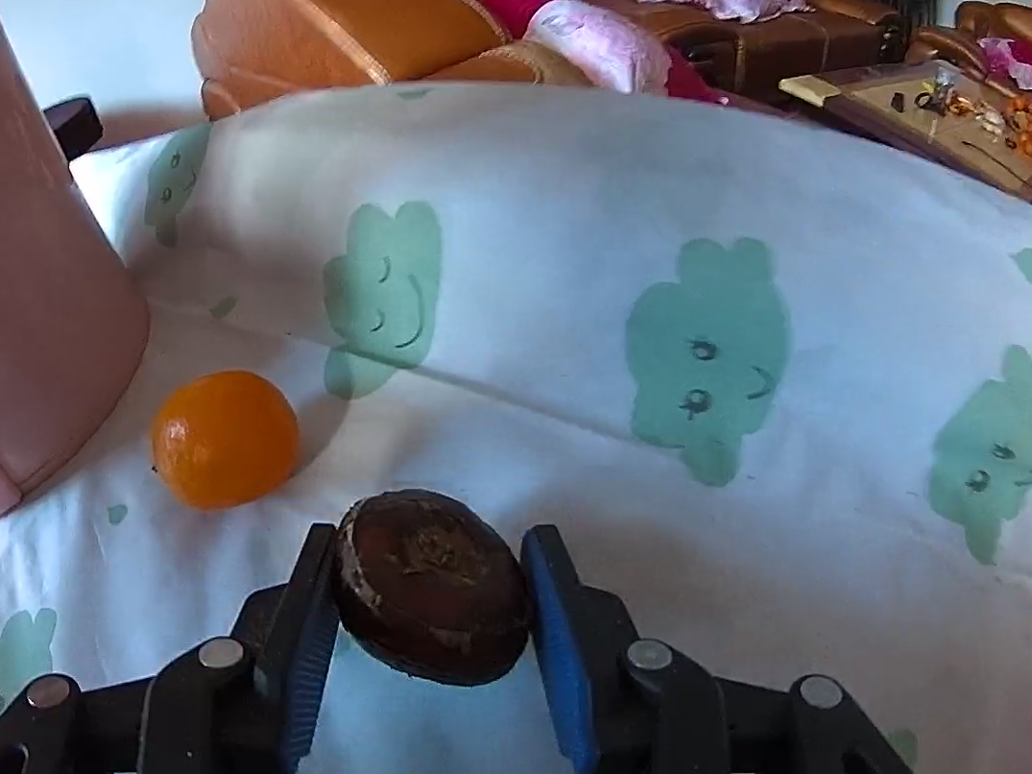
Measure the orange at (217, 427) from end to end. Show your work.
Actual size ≈ 3.7 cm
Opposite edges: (194, 380), (254, 501)
Size in pixels = √((254 - 194)² + (501 - 380)²) = 135 px
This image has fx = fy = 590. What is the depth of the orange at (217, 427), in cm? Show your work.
Distance = focal length · actual size / size in pixels = 590 · 3.7 / 135 = 16.2 cm
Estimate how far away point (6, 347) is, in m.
0.16
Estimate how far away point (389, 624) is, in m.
0.09
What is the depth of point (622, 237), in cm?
14.4
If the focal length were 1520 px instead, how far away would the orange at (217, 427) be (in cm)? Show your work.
Distance = focal length · actual size / size in pixels = 1520 · 3.7 / 135 = 41.7 cm
